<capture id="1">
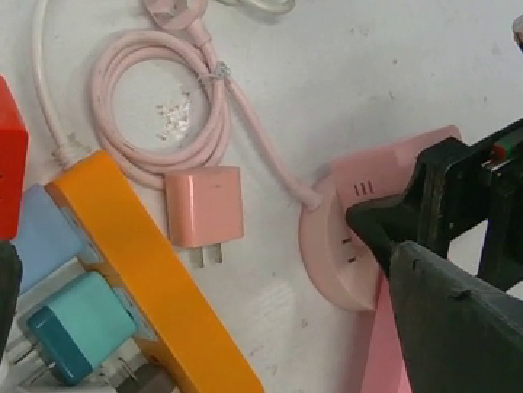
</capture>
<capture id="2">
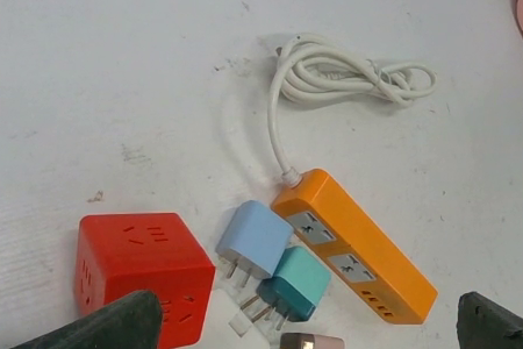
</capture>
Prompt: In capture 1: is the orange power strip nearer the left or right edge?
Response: Left.

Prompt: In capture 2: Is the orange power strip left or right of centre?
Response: Right.

